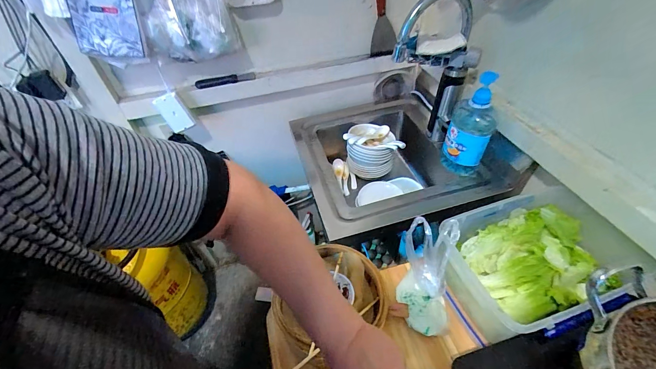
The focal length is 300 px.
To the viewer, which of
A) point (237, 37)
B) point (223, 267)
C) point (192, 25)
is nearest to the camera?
point (192, 25)

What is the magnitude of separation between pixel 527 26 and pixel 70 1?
2.999 feet

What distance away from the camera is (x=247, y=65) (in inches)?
32.82

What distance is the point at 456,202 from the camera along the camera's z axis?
72.0 cm

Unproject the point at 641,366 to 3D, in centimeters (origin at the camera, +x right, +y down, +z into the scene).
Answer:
(37.8, 22.0, 36.0)

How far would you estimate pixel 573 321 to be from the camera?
453mm

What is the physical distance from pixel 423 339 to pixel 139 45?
0.81 m

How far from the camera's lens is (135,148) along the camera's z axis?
0.702 ft

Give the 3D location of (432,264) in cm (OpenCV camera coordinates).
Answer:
(18.4, 14.1, 52.8)

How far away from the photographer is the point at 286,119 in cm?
109.3

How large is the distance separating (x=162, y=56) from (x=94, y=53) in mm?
134

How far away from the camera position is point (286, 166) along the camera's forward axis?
3.618 feet

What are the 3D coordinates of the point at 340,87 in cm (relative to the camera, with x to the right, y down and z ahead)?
(4.7, -35.4, 108.2)

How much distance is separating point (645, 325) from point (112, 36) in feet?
3.31

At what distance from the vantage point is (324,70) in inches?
39.77

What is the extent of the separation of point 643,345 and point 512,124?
44.8 cm

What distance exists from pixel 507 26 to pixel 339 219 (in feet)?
1.95

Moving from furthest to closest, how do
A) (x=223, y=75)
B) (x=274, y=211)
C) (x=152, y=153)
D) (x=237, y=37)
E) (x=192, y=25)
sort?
(x=223, y=75), (x=237, y=37), (x=192, y=25), (x=274, y=211), (x=152, y=153)

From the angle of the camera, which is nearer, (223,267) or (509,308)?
(509,308)

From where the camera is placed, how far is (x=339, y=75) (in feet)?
3.44

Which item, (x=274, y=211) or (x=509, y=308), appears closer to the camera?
(x=274, y=211)

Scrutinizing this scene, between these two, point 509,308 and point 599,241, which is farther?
point 599,241

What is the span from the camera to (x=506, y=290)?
1.748 feet
